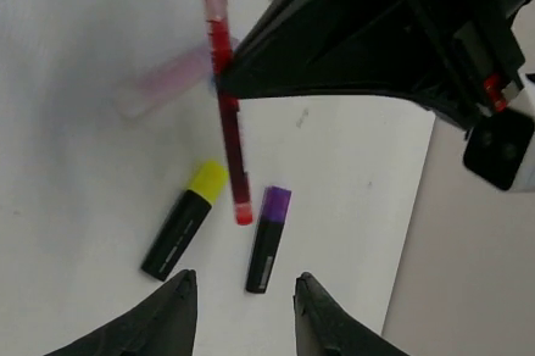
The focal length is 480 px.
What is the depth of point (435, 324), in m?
0.67
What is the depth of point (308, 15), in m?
0.19
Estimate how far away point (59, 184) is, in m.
0.31
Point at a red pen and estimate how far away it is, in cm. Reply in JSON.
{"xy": [224, 115], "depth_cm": 21.7}
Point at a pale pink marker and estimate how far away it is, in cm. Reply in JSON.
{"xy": [161, 84], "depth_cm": 34.3}
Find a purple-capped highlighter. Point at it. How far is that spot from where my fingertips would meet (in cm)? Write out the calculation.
Where the fingertips would meet: pixel (243, 282), depth ≈ 14.9 cm
Purple-capped highlighter: pixel (267, 239), depth ≈ 45.9 cm
Forward = object depth − fingertip depth = 45.9 − 14.9 = 31.0 cm
Right of the fingertips ≈ 1.0 cm
Down from the fingertips ≈ -0.1 cm
Distance = √(forward² + right² + down²) = √(31.0² + 1.0² + (-0.1)²) = 31.0 cm
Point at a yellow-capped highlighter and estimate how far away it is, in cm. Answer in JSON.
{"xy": [182, 222], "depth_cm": 37.5}
